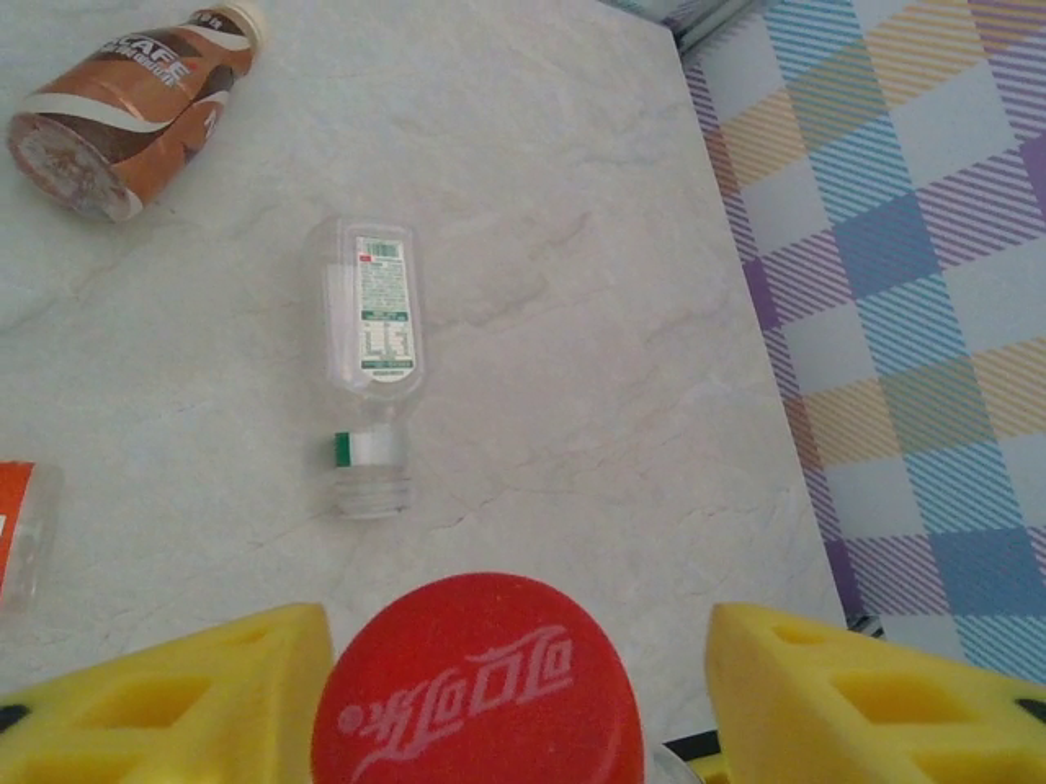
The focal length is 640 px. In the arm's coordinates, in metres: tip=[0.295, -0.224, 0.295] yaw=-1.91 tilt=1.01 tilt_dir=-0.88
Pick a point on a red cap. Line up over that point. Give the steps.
Red cap: pixel (474, 694)
Spot straight below the gripper: (141, 635)
Error right in the image ≈ -0.019 m (as if seen from straight overhead; perspective puts the point's pixel right of the landing spot)
Error up in the image ≈ -0.006 m
Image right, in the arm's axes = (cos(yaw), sin(yaw)) = (cos(-1.91), sin(-1.91)) = (-0.333, -0.943)
Image up, in the arm's axes = (-sin(yaw), cos(yaw)) = (0.943, -0.333)
Move = error right × image right + error up × image up = -0.019 × (-0.333, -0.943) + (-0.006) × (0.943, -0.333) = (0.001, 0.020) m
Target = tip + move = (0.295, -0.224) + (0.001, 0.020) = (0.296, -0.204) m
Length of the move = √(0.001² + 0.020²) = 0.02002 m
Lined up already (within 0.02 m)? 0.02002 ≥ 0.02, so no
